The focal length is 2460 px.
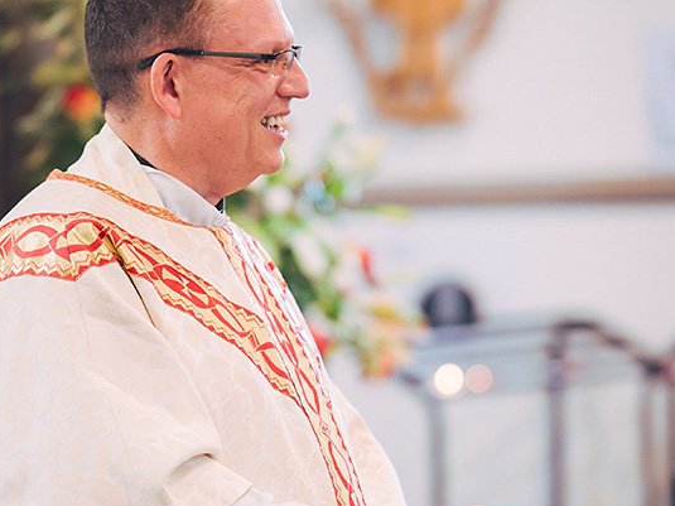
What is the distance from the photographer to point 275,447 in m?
3.11

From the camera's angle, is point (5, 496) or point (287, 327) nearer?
point (5, 496)

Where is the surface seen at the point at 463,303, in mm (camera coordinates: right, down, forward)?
(510, 204, 9933)

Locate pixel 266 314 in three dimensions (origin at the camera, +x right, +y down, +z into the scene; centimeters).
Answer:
(-10, 9, 344)

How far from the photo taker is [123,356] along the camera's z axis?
9.55 feet

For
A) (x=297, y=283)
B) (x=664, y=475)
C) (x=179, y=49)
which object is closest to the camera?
(x=179, y=49)

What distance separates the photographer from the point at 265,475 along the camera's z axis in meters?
3.08

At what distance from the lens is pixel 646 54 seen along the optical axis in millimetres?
9623

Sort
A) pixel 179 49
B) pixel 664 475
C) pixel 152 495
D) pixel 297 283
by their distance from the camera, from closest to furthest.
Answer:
pixel 152 495, pixel 179 49, pixel 297 283, pixel 664 475

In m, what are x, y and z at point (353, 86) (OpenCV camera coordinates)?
(0.07, -0.70, 10.33)

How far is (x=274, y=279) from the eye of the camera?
3.76m

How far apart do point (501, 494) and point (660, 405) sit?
2.44 feet

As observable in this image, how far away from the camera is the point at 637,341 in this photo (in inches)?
376

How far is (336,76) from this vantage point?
10337 mm

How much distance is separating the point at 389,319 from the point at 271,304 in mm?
2629

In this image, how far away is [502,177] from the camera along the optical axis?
32.8 ft

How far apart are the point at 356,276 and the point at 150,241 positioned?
3.02 metres

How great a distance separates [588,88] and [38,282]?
700 cm

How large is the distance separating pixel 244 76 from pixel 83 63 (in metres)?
2.84

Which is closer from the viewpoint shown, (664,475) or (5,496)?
(5,496)

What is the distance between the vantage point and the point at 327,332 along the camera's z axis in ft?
19.1

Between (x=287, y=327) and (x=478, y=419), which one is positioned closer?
(x=287, y=327)

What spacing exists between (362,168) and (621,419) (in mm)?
3748
